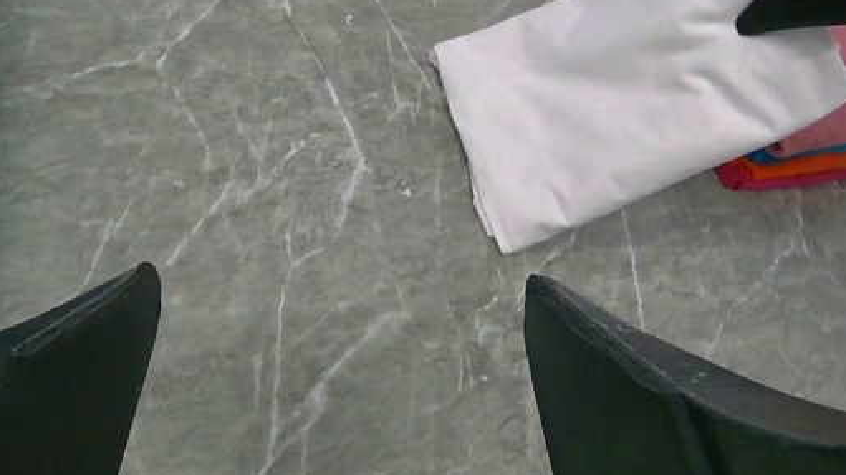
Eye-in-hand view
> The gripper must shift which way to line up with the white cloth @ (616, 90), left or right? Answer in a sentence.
Compared with the jaws, the white cloth @ (616, 90) is off to the right.
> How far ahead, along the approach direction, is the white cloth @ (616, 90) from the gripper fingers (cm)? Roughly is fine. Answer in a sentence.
The approach depth from the fingertips to the white cloth @ (616, 90) is about 33 centimeters.
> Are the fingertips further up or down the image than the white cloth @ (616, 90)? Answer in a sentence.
The fingertips are further down in the image.
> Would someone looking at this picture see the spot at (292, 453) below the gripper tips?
Yes.
